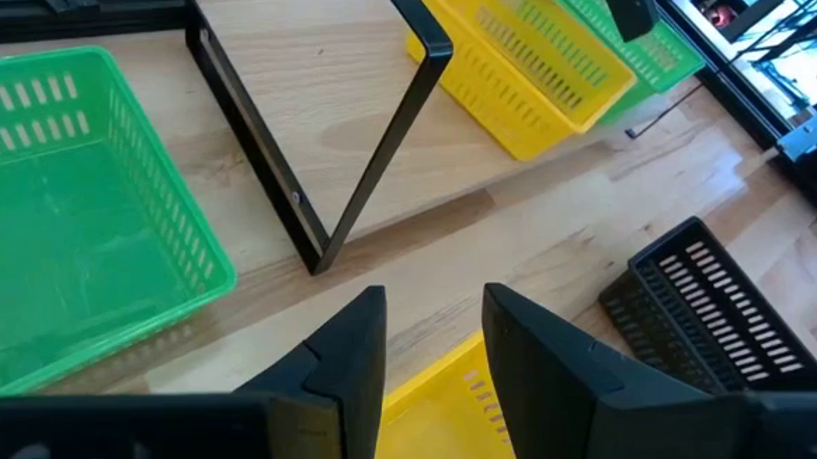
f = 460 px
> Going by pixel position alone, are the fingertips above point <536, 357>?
yes
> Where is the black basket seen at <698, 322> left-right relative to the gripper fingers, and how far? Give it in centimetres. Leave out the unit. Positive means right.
25.2
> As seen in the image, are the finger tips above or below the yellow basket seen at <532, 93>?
below
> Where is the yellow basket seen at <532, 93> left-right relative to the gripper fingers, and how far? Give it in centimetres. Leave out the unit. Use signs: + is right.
8.0
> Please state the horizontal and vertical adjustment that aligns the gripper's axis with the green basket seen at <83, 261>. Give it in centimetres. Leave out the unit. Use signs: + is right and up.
[-17.5, -4.5]
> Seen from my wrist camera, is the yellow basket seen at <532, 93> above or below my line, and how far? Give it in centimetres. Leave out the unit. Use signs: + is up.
3.6
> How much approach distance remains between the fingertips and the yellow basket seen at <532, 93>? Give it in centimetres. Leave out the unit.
20.8
